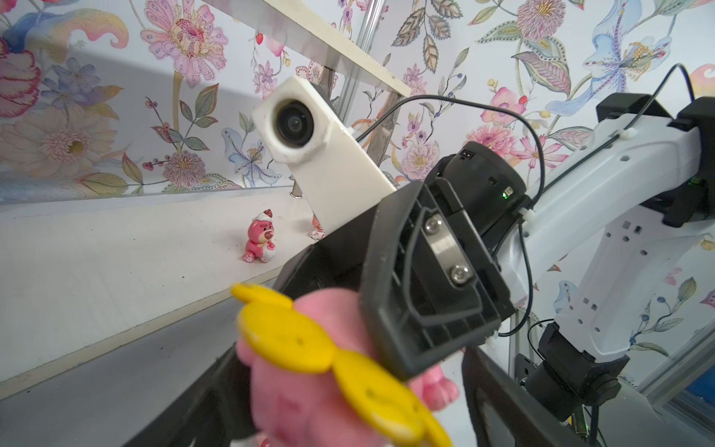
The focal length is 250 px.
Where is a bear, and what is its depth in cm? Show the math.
Position in the image: (260, 241)
Opposite edges: (257, 259), (267, 210)
Size in pixels = sqrt((267 - 257)^2 + (259 - 210)^2) = 50 px
Physical size ≈ 6.6 cm
Distance from the camera = focal length * physical size / size in pixels = 250 * 6.6 / 50 = 33.0 cm
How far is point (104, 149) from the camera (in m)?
0.462
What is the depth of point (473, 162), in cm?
18.8
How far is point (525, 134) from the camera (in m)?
0.638
